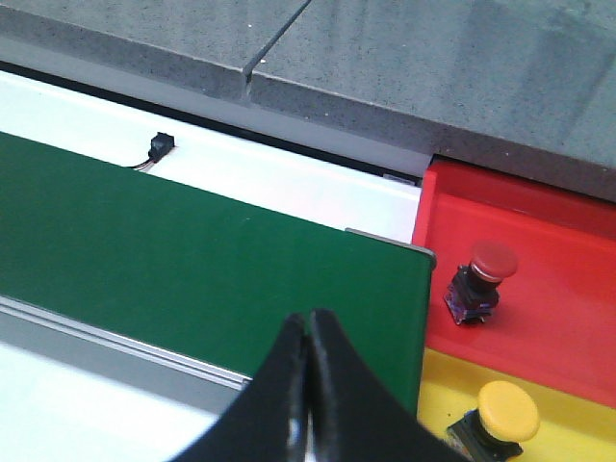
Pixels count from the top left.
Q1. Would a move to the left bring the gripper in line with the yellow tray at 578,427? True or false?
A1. False

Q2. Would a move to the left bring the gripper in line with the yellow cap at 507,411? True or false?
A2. False

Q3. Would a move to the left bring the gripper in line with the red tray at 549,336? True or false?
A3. False

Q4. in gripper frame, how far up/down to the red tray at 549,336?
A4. Down: 178 mm

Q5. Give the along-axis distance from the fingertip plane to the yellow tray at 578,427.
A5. 192 mm

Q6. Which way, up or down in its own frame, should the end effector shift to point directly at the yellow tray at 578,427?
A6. Down

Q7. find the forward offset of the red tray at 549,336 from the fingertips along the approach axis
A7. 270 mm

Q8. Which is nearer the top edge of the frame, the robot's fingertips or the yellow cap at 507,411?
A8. The robot's fingertips

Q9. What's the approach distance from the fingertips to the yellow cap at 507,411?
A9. 139 mm

